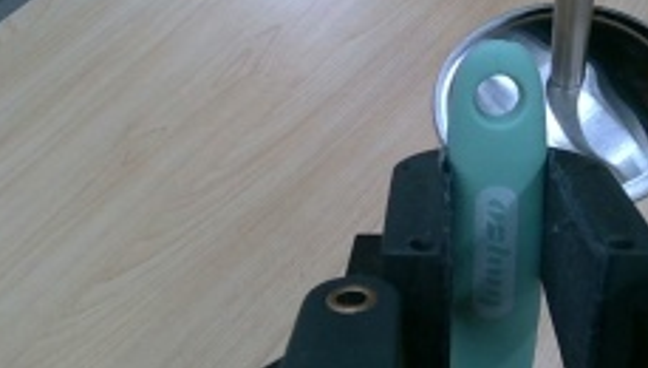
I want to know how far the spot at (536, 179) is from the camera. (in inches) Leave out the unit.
3.9
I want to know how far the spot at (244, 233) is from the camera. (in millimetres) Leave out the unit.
343
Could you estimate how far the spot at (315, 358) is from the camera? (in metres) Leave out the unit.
0.064
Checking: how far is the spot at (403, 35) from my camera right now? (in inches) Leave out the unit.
15.2
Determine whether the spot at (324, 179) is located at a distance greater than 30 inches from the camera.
Nope
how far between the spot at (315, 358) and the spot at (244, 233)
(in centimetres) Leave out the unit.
28.2
